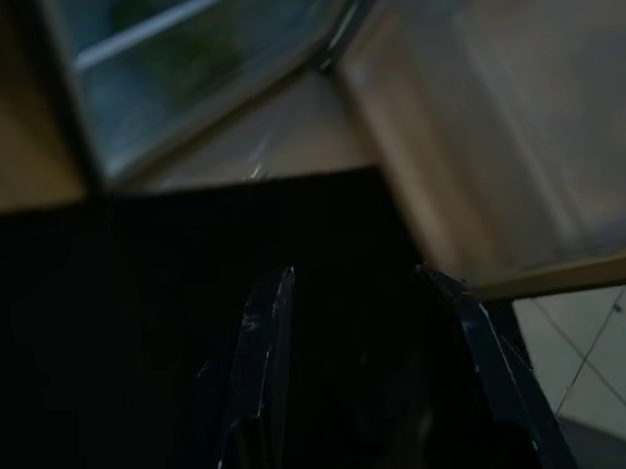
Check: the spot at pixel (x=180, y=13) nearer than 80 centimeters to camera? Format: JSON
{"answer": true}
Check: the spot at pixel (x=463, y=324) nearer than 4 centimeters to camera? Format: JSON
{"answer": false}
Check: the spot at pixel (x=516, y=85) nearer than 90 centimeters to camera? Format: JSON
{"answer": true}
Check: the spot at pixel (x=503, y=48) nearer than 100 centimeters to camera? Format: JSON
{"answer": true}
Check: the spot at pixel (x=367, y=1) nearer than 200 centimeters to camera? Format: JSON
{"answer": true}
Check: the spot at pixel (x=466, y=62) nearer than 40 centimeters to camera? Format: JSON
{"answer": false}
